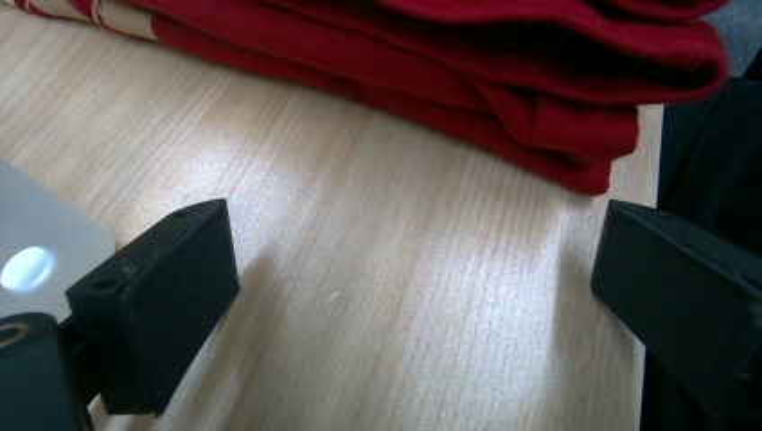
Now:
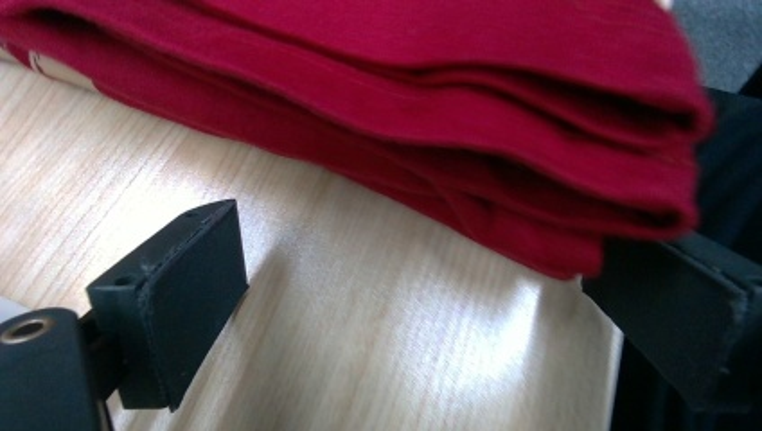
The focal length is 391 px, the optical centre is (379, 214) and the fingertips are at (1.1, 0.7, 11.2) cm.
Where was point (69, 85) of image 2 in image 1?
[125, 36]
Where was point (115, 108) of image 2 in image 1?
[166, 58]
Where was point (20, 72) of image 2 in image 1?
[76, 30]
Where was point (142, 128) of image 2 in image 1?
[191, 75]
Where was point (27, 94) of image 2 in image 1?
[83, 46]
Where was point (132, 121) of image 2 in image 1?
[181, 69]
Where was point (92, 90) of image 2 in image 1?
[147, 38]
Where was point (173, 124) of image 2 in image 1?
[221, 69]
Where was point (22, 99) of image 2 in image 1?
[78, 51]
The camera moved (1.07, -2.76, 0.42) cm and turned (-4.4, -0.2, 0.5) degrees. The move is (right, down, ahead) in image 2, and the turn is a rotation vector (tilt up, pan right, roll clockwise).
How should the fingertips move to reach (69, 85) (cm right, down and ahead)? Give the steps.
Match in image 1: (125, 36)
Lens distortion: small
Without the rotation = (125, 36) rotated by (4.4, 0.2, -0.5) degrees = (115, 1)
Shift in y = 1 - 85 = -84 px
Pixels from centre = 1 - 214 = -213 px
Depth = (focal length * move down - pixels from centre * move ahead) / shift = (391 * (-2.76) - (-213) * 0.42) / (-84) = (-1079.16 - (-89.46)) / (-84) = -989.7 / (-84) = 11.8 cm
Right of the camera ~ -9.5 cm
Down from the camera ~ -4.0 cm
From the fingertips = (right, down, depth) - fingertips = (-9.5, -4.0, 11.8) - (1.1, 0.7, 11.2) = (-10.6, -4.7, 0.6) cm
Between the fingers? no
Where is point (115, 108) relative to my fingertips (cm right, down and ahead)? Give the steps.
Match in image 1: (166, 58)
Lens distortion: small
Without the rotation = (166, 58) rotated by (4.4, 0.2, -0.5) degrees = (159, 24)
Shift in y = 24 - 108 = -84 px
Pixels from centre = 24 - 214 = -190 px
Depth = (focal length * move down - pixels from centre * move ahead) / shift = (391 * (-2.76) - (-190) * 0.42) / (-84) = (-1079.16 - (-79.8)) / (-84) = -999.36 / (-84) = 11.9 cm
Right of the camera = (x - centre x) * depth / focal length = (115 - 379) * 11.9 / 391 = -8.0 cm
Down from the camera = (y - centre y) * depth / focal length = (108 - 214) * 11.9 / 391 = -3.2 cm
From the fingertips = (right, down, depth) - fingertips = (-8.0, -3.2, 11.9) - (1.1, 0.7, 11.2) = (-9.1, -3.9, 0.7) cm
Between the fingers? no
